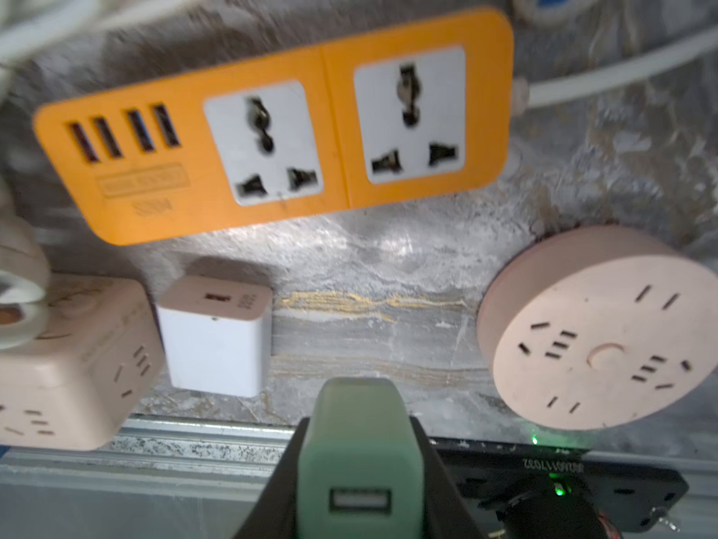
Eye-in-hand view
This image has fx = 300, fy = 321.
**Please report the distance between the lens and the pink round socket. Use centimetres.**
13.4

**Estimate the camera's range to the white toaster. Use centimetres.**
No white toaster visible

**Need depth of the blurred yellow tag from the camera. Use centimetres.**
Not in view

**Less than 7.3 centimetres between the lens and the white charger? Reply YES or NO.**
NO

